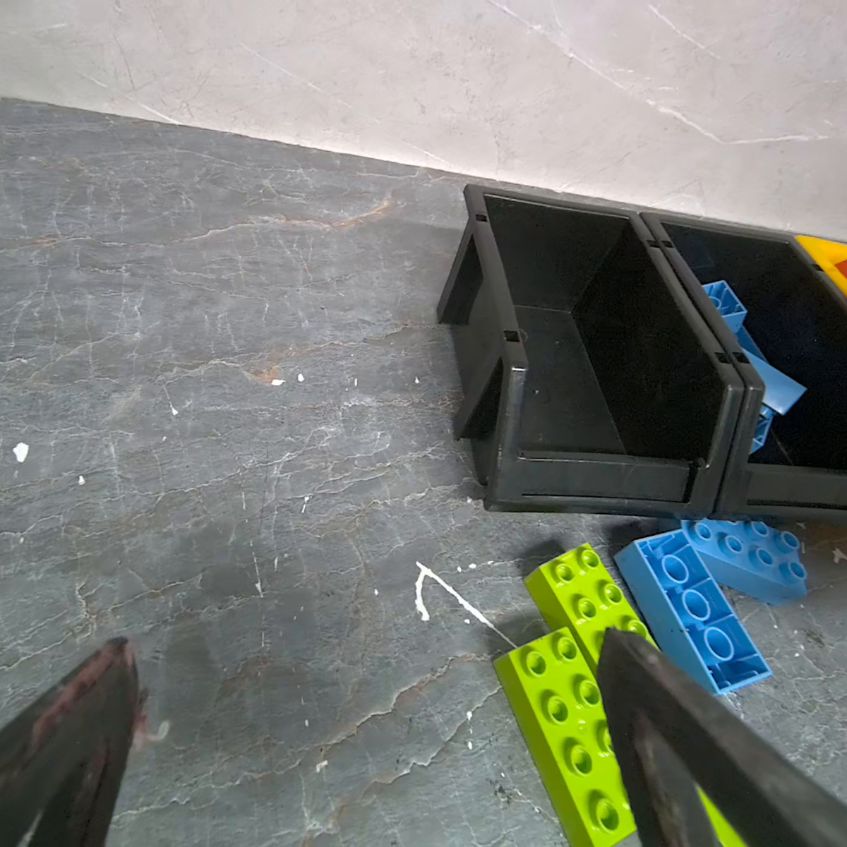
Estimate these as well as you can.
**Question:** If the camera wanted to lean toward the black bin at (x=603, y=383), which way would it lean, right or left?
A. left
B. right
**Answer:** B

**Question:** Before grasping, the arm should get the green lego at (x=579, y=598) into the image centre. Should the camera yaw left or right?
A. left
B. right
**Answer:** B

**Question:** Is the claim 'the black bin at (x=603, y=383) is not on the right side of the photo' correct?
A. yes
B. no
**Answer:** B

